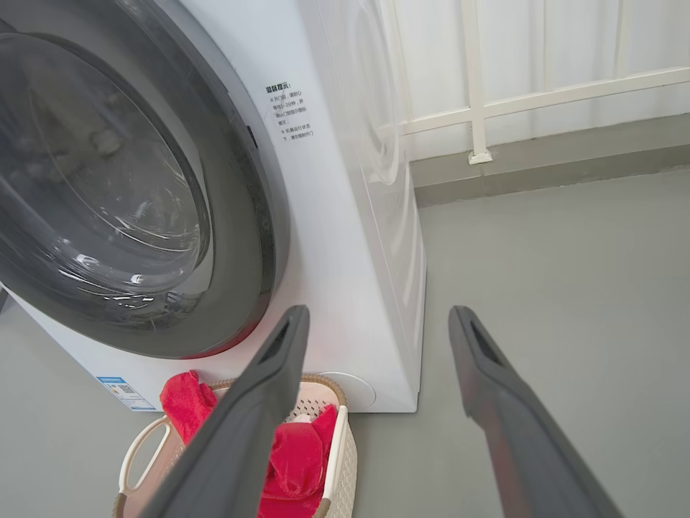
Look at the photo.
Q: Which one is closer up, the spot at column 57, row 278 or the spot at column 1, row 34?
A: The spot at column 1, row 34.
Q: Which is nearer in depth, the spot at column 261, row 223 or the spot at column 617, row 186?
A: The spot at column 261, row 223.
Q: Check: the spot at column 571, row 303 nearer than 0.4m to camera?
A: No.
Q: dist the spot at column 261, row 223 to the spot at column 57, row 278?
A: Around 0.366m.
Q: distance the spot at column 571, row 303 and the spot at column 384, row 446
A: Around 0.445m.
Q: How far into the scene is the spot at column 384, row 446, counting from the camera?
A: Around 0.537m.
